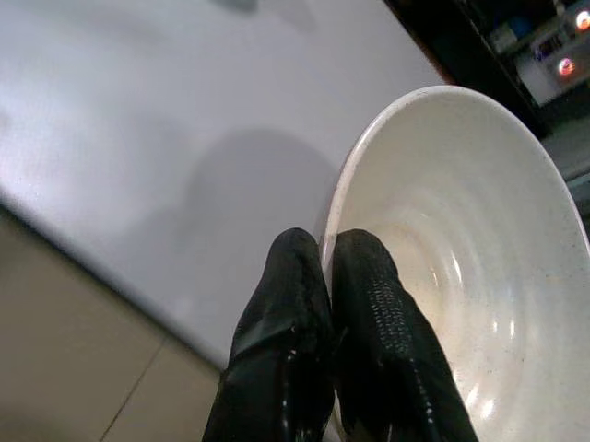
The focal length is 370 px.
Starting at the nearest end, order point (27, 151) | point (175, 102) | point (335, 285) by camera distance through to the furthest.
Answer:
point (335, 285) → point (27, 151) → point (175, 102)

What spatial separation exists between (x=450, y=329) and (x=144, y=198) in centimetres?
15.8

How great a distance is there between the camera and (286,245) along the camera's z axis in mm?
81

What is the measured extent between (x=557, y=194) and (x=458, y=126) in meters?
0.056

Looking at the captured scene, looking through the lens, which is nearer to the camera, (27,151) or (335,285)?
(335,285)

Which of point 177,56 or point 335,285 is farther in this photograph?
point 177,56

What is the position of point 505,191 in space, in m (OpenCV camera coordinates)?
(0.092, -0.011, 0.163)

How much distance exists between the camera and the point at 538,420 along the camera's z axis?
0.495 feet

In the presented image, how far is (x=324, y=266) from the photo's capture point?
3.17 inches

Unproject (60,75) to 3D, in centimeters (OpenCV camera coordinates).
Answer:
(-11.3, -6.8, 17.9)

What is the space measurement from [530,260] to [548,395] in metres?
0.056

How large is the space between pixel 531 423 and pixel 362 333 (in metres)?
0.138

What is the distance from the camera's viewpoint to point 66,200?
15.6 cm

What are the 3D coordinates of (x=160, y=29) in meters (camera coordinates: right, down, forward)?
(-0.087, -0.122, 0.241)

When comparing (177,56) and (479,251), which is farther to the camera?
(177,56)

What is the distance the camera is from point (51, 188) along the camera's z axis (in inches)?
6.07

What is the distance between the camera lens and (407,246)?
168 millimetres

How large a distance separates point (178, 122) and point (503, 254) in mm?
186

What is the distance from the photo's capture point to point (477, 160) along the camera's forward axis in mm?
157

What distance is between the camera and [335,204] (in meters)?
0.089

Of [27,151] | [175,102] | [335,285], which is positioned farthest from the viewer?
[175,102]

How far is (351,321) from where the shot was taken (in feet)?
0.217

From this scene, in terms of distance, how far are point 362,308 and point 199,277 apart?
130 millimetres
